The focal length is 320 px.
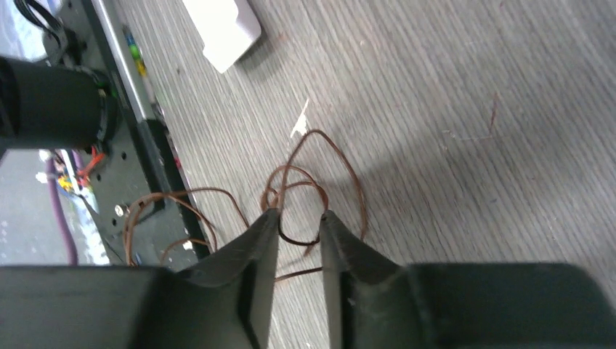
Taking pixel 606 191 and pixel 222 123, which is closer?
pixel 606 191

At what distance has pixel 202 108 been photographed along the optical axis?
213 millimetres

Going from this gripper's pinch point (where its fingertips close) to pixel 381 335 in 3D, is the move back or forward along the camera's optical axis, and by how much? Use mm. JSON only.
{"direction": "back", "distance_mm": 99}

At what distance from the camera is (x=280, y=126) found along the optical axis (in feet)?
0.605

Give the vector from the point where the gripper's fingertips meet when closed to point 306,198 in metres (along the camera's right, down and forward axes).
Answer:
(0.004, -0.007, 0.031)

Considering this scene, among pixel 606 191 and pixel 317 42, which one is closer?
pixel 606 191

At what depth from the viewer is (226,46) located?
0.553ft

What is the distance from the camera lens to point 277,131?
18.6cm

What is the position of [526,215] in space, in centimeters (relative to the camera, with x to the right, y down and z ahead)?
(9.4, 1.6, 13.1)

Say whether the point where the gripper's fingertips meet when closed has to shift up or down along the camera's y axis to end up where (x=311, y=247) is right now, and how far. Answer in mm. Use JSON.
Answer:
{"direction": "down", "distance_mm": 22}

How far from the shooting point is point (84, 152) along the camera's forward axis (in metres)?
0.258

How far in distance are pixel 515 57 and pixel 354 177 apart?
0.087 metres

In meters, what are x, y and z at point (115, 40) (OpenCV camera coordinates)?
(-0.148, -0.108, 0.244)

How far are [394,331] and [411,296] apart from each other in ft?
0.034

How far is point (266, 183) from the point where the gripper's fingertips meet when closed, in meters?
0.050

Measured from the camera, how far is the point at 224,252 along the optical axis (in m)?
0.091

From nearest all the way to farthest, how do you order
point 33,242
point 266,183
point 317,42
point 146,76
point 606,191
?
point 606,191
point 317,42
point 266,183
point 146,76
point 33,242

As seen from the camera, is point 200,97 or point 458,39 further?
point 200,97

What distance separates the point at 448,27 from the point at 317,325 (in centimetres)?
16.9

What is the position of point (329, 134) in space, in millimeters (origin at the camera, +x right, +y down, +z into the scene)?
(14, -24, 170)

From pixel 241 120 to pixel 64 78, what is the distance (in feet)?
0.449

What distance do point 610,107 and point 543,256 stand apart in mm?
62

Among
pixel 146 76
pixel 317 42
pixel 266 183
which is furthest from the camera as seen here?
pixel 146 76

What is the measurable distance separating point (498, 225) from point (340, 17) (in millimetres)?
126

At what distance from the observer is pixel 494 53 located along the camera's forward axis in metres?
0.132

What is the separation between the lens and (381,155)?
15.8 cm

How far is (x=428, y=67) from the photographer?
14.5 cm
